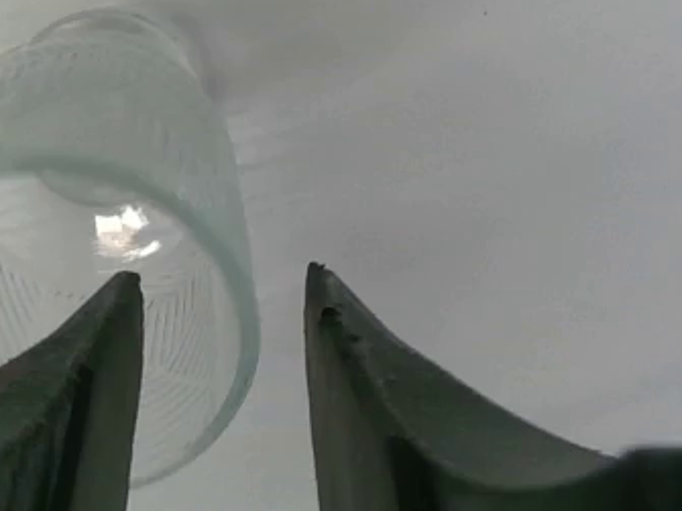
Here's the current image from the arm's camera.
Give me the range from the camera to the point at (520,53). Use inches. Tell me briefly.
Answer:
The camera is 10 inches from the point at (520,53).
Please report the distance between the lens and the point at (328,430). Use inches. Tell me briefly.
Answer:
5 inches or so.
Work out how far the point at (379,7) is from the camera's viewpoint. Use inches. Tell me briefly.
Answer:
The depth is 9 inches.
What's the depth of the point at (135,406) in this frame? Use inches. Tell me briefly.
Answer:
Its depth is about 5 inches.
which one is more distant the point at (375,475) or the point at (233,188)
Tell me briefly.
Answer:
The point at (233,188) is deeper.
Guess how far the point at (82,430) is from the lens. Use inches. Tell me briefly.
Answer:
3 inches or so.
Work out how far the point at (375,475) is from the point at (520,53). Use inches. Tell me briefly.
Answer:
Best guess: 8 inches.
